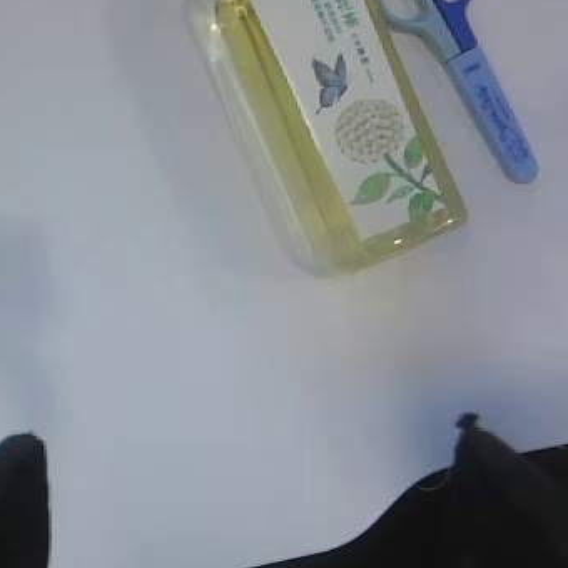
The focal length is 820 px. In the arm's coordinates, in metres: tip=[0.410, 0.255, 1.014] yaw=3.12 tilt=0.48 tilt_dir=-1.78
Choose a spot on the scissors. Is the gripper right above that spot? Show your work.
Scissors: at (443, 25)
Where the gripper would land: (186, 402)
Error right in the picture ≈ 0.119 m
Error up in the picture ≈ 0.180 m
Picture right, in the arm's axes = (cos(yaw), sin(yaw)) = (cos(3.12), sin(3.12)) = (-1.000, 0.022)
Picture up, in the arm's axes = (-sin(yaw), cos(yaw)) = (-0.022, -1.000)
Move = error right × picture right + error up × picture up = 0.119 × (-1.000, 0.022) + 0.180 × (-0.022, -1.000) = (-0.123, -0.177) m
New position = tip + move = (0.410, 0.255) + (-0.123, -0.177) = (0.287, 0.078) m
Length of the move = √((-0.123)² + (-0.177)²) = 0.216 m
Lined up (within 0.02 m)? 0.216 ≥ 0.02, so no
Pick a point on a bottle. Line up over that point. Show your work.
Bottle: at (351, 144)
Where the gripper would land: (186, 402)
Error right in the picture ≈ 0.061 m
Error up in the picture ≈ 0.105 m
Picture right, in the arm's axes = (cos(yaw), sin(yaw)) = (cos(3.12), sin(3.12)) = (-1.000, 0.022)
Picture up, in the arm's axes = (-sin(yaw), cos(yaw)) = (-0.022, -1.000)
Move = error right × picture right + error up × picture up = 0.061 × (-1.000, 0.022) + 0.105 × (-0.022, -1.000) = (-0.063, -0.104) m
New position = tip + move = (0.410, 0.255) + (-0.063, -0.104) = (0.347, 0.151) m
Length of the move = √((-0.063)² + (-0.104)²) = 0.122 m
Lined up already (within 0.02 m)? 0.122 ≥ 0.02, so no
